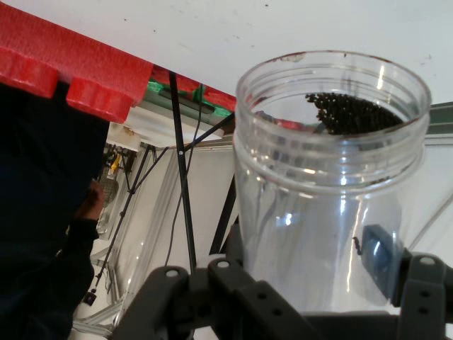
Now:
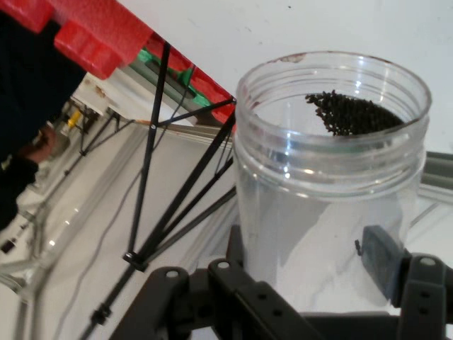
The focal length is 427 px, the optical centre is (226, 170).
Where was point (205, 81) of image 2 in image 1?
[218, 94]
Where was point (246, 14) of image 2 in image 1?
[228, 22]
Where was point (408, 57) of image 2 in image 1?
[396, 14]
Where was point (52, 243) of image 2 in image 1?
[130, 281]
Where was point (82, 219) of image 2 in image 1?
[149, 251]
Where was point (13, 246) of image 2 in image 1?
[94, 296]
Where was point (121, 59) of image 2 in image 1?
[132, 99]
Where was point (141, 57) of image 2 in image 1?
[153, 88]
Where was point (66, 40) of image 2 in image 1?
[76, 97]
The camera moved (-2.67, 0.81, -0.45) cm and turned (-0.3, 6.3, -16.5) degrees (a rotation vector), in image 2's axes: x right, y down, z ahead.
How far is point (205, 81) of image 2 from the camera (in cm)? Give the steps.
In image 1: (218, 94)
Lens distortion: small
Corrected for the turn = (218, 94) rotated by (0.3, -6.3, 16.5) degrees = (194, 85)
Disparity in x = 194 − 205 = -11 px
Pixels from centre = 194 − 226 = -32 px
Depth = (focal length × move right − pixels from centre × move ahead) / disparity = (427 × (-2.67) − (-32) × (-0.45)) / (-11) = (-1140.09 − 14.4) / (-11) = -1154.49 / (-11) = 105.0 cm
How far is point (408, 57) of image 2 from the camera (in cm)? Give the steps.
In image 1: (396, 14)
Lens distortion: small
Corrected for the turn = (396, 14) rotated by (0.3, -6.3, 16.5) degrees = (380, 64)
Disparity in x = 380 − 408 = -28 px
Pixels from centre = 380 − 226 = 154 px
Depth = (focal length × move right − pixels from centre × move ahead) / disparity = (427 × (-2.67) − 154 × (-0.45)) / (-28) = (-1140.09 − (-69.3)) / (-28) = -1070.79 / (-28) = 38.2 cm
